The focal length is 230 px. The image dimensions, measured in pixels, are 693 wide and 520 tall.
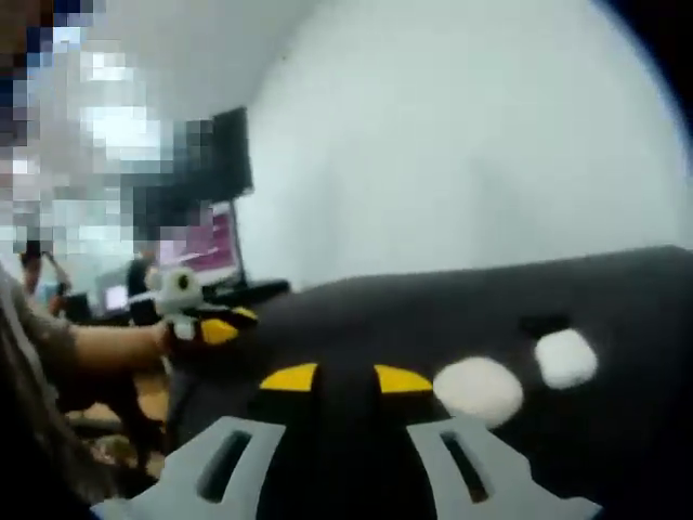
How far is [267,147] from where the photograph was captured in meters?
1.392

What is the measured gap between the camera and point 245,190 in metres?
0.708

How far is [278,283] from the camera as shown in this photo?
151.3 cm

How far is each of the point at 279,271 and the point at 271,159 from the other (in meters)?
0.803

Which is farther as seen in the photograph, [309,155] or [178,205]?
[309,155]

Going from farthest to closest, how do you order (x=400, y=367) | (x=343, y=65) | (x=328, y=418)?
(x=343, y=65), (x=400, y=367), (x=328, y=418)

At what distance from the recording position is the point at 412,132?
23.47 inches

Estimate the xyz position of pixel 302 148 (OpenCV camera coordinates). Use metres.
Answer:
(-0.235, -0.586, 1.080)

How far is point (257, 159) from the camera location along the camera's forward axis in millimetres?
1581

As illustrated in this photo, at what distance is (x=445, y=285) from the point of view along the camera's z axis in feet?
1.494

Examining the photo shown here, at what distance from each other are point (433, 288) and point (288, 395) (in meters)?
0.431

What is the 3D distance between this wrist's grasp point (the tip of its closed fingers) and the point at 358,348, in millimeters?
128

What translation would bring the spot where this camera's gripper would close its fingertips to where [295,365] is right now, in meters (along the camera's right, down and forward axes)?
(-0.069, 0.059, 0.101)

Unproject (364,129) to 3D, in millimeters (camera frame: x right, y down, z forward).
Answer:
(61, -482, 738)

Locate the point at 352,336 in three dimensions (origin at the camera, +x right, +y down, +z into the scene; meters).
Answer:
(0.006, 0.099, 0.289)

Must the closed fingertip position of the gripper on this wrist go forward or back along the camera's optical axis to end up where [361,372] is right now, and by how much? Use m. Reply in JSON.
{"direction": "forward", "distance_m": 0.065}

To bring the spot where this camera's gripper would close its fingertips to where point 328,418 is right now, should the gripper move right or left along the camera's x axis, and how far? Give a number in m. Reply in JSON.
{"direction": "left", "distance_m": 0.025}

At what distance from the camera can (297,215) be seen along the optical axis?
125.0 cm

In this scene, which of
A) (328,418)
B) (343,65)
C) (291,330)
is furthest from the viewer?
(343,65)

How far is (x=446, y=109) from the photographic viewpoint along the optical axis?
48.2 centimetres

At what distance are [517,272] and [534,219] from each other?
5.57 inches

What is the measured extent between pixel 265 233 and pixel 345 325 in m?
1.571

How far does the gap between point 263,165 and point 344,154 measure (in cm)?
92.3

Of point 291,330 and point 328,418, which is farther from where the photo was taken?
point 291,330

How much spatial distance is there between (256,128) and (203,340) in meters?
1.813

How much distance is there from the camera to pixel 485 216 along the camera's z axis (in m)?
0.498

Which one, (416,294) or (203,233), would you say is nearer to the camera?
(416,294)
